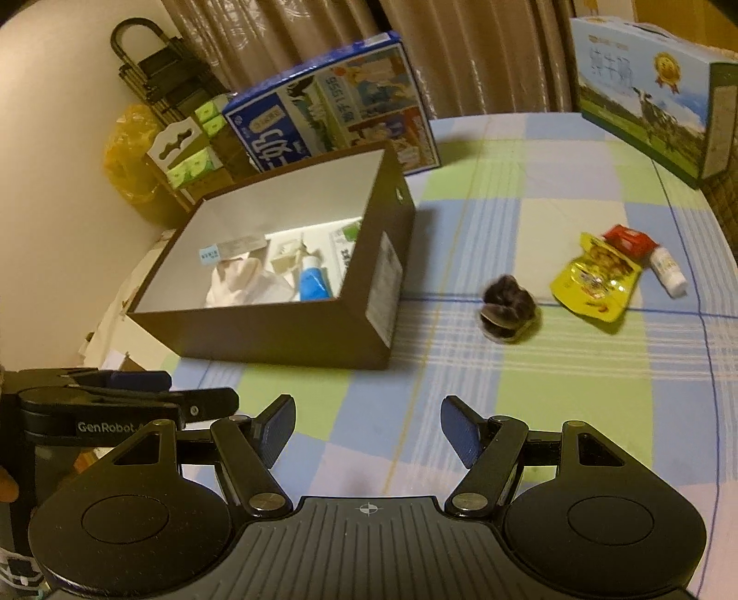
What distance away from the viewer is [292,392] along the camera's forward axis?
362 mm

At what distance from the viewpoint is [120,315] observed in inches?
50.57

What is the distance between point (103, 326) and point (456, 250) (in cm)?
166.2

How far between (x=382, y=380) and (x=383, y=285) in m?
0.091

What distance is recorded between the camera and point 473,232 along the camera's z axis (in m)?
0.403

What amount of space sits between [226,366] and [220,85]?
1977mm

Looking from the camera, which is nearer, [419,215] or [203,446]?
[203,446]

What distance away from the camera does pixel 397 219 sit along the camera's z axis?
38.3 cm

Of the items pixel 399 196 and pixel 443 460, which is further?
pixel 399 196

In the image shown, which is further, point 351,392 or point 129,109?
point 129,109

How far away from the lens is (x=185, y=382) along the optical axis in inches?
17.10

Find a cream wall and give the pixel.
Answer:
(60, 153)

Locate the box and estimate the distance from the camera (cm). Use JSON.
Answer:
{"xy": [286, 333], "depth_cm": 31.5}

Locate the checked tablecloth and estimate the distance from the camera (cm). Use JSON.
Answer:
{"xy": [531, 379], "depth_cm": 27.7}

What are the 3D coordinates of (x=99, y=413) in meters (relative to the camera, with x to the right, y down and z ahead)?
(-0.114, 0.041, 0.110)

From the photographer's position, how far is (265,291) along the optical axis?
477mm

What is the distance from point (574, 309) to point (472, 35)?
135.8 cm

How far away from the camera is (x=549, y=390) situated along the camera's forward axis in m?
0.264

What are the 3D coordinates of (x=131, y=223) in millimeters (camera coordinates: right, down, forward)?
(-1210, -482, 1425)

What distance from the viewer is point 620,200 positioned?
0.342 meters
